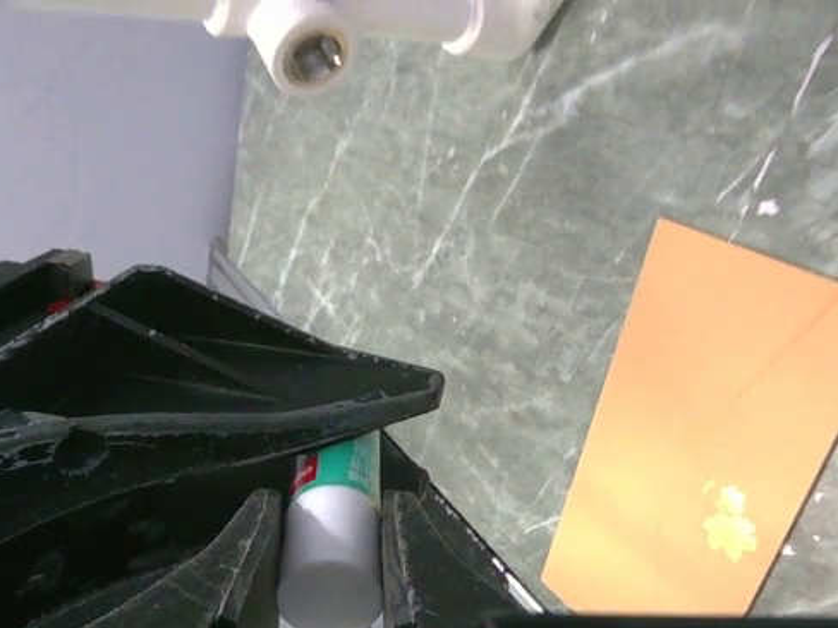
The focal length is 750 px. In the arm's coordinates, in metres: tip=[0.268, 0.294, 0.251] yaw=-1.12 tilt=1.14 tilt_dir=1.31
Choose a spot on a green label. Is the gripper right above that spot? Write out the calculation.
Green label: pixel (344, 464)
Where the gripper would land: (341, 501)
Error right in the image ≈ -0.005 m
Error up in the image ≈ 0.007 m
Image right, in the arm's axes = (cos(yaw), sin(yaw)) = (cos(-1.12), sin(-1.12)) = (0.436, -0.900)
Image up, in the arm's axes = (-sin(yaw), cos(yaw)) = (0.900, 0.436)
Move = error right × image right + error up × image up = -0.005 × (0.436, -0.900) + 0.007 × (0.900, 0.436) = (0.004, 0.008) m
New position = tip + move = (0.268, 0.294) + (0.004, 0.008) = (0.272, 0.302) m
Length of the move = √(0.004² + 0.008²) = 0.009 m
Lined up (within 0.02 m)? 0.009 < 0.02, so yes
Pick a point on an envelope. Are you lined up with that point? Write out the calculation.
Envelope: pixel (749, 347)
Where the gripper would land: (341, 501)
Error right in the image ≈ -0.061 m (measured in the arm's xy plane; from this camera angle, the point appears right of the landing spot)
Error up in the image ≈ 0.005 m
Image right, in the arm's axes = (cos(yaw), sin(yaw)) = (cos(-1.12), sin(-1.12)) = (0.436, -0.900)
Image up, in the arm's axes = (-sin(yaw), cos(yaw)) = (0.900, 0.436)
Move = error right × image right + error up × image up = -0.061 × (0.436, -0.900) + 0.005 × (0.900, 0.436) = (-0.022, 0.057) m
New position = tip + move = (0.268, 0.294) + (-0.022, 0.057) = (0.246, 0.351) m
Length of the move = √((-0.022)² + 0.057²) = 0.061 m
Lined up (within 0.02 m)? 0.061 ≥ 0.02, so no
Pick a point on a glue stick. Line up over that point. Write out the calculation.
Glue stick: pixel (328, 592)
Where the gripper would land: (341, 501)
Error right in the image ≈ 0.017 m
Error up in the image ≈ -0.009 m
Image right, in the arm's axes = (cos(yaw), sin(yaw)) = (cos(-1.12), sin(-1.12)) = (0.436, -0.900)
Image up, in the arm's axes = (-sin(yaw), cos(yaw)) = (0.900, 0.436)
Move = error right × image right + error up × image up = 0.017 × (0.436, -0.900) + (-0.009) × (0.900, 0.436) = (-0.001, -0.019) m
New position = tip + move = (0.268, 0.294) + (-0.001, -0.019) = (0.267, 0.275) m
Length of the move = √((-0.001)² + (-0.019)²) = 0.019 m
Lined up before moving (within 0.02 m)? 0.019 < 0.02, so yes
